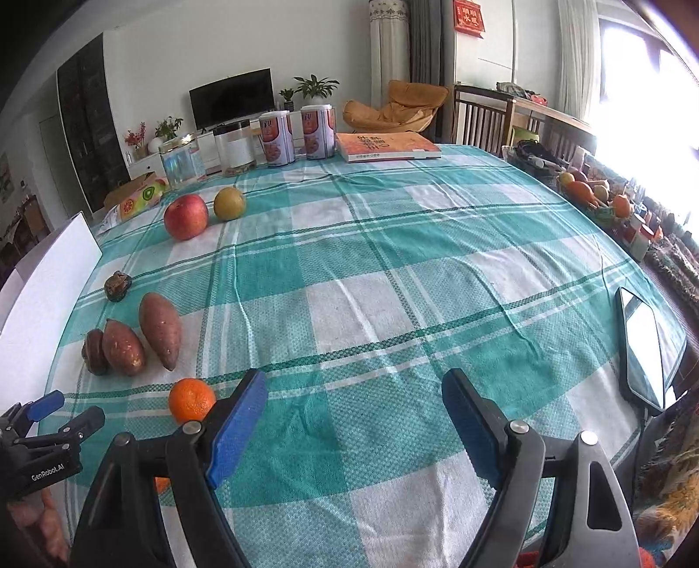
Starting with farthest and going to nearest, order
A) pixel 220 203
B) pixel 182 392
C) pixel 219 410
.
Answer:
pixel 220 203
pixel 182 392
pixel 219 410

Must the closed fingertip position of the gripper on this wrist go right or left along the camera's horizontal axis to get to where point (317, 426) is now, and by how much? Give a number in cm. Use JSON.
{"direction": "left", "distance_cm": 2.4}

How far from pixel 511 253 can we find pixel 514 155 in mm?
637

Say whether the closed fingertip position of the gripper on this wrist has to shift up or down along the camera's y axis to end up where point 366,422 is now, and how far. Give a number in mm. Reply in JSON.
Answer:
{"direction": "down", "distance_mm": 39}

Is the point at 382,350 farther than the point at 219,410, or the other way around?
the point at 382,350

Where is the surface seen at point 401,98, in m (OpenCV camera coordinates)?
(0.411, -1.756, 1.830)

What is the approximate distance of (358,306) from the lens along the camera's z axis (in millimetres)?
223

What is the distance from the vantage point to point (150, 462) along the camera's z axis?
0.053m

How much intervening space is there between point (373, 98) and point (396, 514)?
3.008 metres

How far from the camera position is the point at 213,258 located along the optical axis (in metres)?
0.282

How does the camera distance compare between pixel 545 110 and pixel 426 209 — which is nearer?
pixel 426 209

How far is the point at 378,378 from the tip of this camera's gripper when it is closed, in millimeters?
53

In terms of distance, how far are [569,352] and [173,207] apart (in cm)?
48.1

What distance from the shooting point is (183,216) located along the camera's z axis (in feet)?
0.953

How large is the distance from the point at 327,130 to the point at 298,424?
0.530 m

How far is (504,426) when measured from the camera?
0.071 metres

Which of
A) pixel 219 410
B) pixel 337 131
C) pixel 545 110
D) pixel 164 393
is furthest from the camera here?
pixel 337 131

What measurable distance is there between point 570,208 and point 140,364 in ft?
2.162

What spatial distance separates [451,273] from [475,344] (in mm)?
83

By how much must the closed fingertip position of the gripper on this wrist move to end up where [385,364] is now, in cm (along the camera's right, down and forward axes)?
(2.1, 0.8, 5.6)

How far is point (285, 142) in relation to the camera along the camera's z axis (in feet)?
1.532

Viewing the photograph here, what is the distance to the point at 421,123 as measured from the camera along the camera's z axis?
4.950 feet

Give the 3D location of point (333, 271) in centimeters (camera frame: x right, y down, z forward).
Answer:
(-1.9, -2.7, 25.7)

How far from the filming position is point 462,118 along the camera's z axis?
179.8 centimetres

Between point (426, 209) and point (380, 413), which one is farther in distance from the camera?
point (426, 209)

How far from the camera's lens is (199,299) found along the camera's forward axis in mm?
238

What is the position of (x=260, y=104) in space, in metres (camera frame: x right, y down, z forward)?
(-0.952, -1.998, 2.086)
